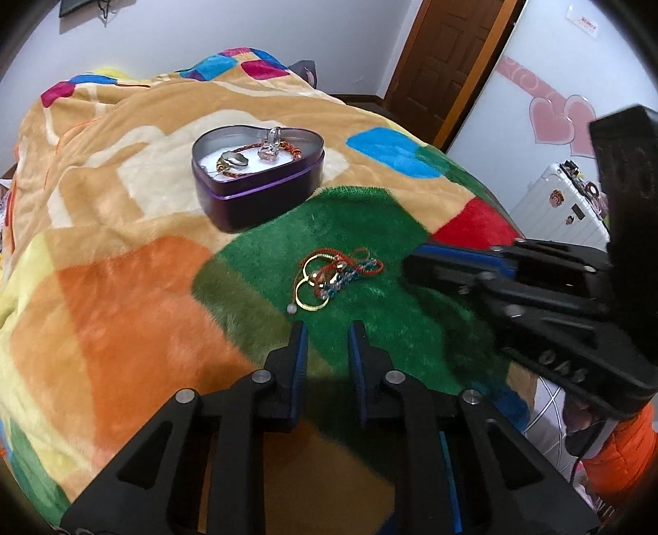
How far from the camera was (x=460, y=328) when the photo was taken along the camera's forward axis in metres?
0.136

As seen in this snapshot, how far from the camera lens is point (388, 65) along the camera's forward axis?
1601 millimetres

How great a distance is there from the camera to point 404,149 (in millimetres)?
257

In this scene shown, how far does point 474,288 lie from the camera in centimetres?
9.5

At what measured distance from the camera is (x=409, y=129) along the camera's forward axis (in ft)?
5.875

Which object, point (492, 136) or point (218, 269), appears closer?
point (218, 269)

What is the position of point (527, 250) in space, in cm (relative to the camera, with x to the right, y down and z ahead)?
(11.5, -0.9, 11.4)

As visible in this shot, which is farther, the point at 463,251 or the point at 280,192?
the point at 280,192

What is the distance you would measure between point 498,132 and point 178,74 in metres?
1.215

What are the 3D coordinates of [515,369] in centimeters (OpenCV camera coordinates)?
(12.6, 7.0, 12.6)

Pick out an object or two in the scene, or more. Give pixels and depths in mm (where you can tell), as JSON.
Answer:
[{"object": "wooden door", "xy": [448, 62]}, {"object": "colourful fleece blanket", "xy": [123, 296], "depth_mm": 93}, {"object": "white suitcase", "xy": [564, 206]}, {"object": "purple heart-shaped tin", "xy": [259, 181], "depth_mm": 135}]

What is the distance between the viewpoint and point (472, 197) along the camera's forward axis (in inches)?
8.55

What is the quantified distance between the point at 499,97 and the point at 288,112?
1050 millimetres

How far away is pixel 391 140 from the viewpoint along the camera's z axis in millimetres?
261

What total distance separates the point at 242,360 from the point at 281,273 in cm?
5.4

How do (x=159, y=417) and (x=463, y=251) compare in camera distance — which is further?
(x=463, y=251)

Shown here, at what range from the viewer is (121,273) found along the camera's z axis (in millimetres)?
109

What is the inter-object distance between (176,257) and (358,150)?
0.190 metres
